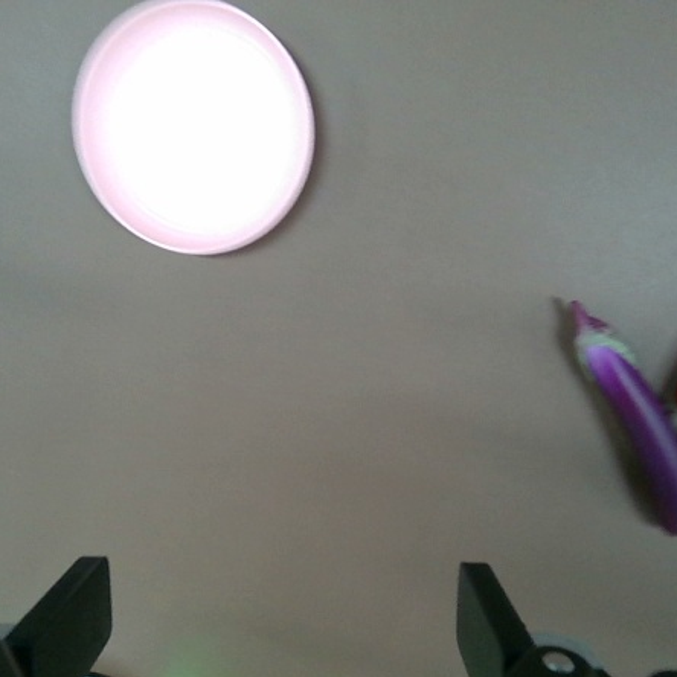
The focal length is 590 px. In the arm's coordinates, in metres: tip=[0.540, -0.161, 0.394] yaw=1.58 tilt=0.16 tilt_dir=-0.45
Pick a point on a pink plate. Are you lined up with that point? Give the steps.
Pink plate: pixel (192, 115)
Going straight down, the gripper lands at: (341, 341)
Error right in the picture ≈ -0.123 m
Error up in the picture ≈ 0.197 m
Picture right, in the arm's axes = (cos(yaw), sin(yaw)) = (cos(1.58), sin(1.58)) = (-0.009, 1.000)
Picture up, in the arm's axes = (-sin(yaw), cos(yaw)) = (-1.000, -0.009)
Move = error right × picture right + error up × picture up = -0.123 × (-0.009, 1.000) + 0.197 × (-1.000, -0.009) = (-0.196, -0.125) m
Goal = tip + move = (0.540, -0.161) + (-0.196, -0.125) = (0.344, -0.286) m
Length of the move = √((-0.196)² + (-0.125)²) = 0.232 m
Lined up (within 0.02 m)? 0.232 ≥ 0.02, so no
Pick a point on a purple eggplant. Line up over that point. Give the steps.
Purple eggplant: pixel (607, 359)
Going straight down, the gripper lands at: (341, 341)
Error right in the picture ≈ 0.228 m
Error up in the picture ≈ -0.009 m
Picture right, in the arm's axes = (cos(yaw), sin(yaw)) = (cos(1.58), sin(1.58)) = (-0.009, 1.000)
Picture up, in the arm's axes = (-sin(yaw), cos(yaw)) = (-1.000, -0.009)
Move = error right × picture right + error up × picture up = 0.228 × (-0.009, 1.000) + (-0.009) × (-1.000, -0.009) = (0.007, 0.228) m
Goal = tip + move = (0.540, -0.161) + (0.007, 0.228) = (0.547, 0.067) m
Length of the move = √(0.007² + 0.228²) = 0.228 m
Lined up to begin with (within 0.02 m)? 0.228 ≥ 0.02, so no
